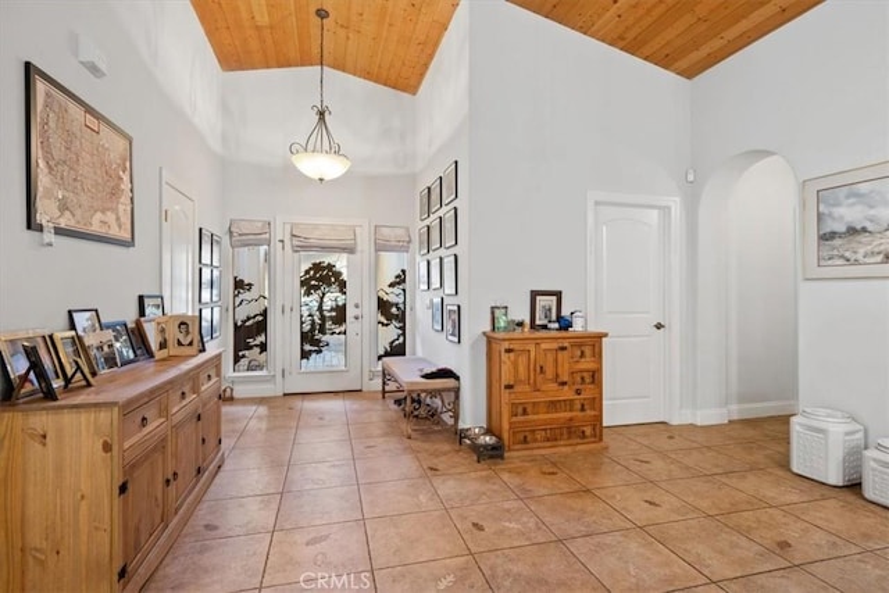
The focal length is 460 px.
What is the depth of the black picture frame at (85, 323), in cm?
237.5
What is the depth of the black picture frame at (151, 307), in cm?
326.8
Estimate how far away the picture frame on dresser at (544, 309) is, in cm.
406.2
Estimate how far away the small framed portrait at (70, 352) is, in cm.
206.4
